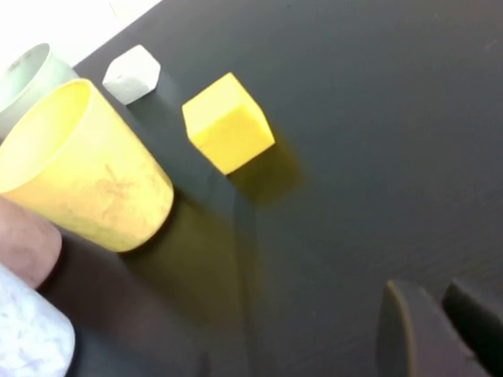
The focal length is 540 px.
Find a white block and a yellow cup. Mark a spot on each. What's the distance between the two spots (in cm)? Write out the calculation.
White block: at (133, 73), depth ≈ 44.7 cm
Yellow cup: at (72, 164), depth ≈ 27.4 cm
Difference across the image ≈ 7.5 cm
Depth difference = 44.7 − 27.4 = 17.3 cm
Straight-line distance = √(difference across the image² + depth difference²) = √(7.5² + 17.3²) = 18.9 cm
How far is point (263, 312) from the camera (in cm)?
24.3
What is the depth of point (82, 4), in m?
0.578
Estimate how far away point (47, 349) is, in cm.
28.6
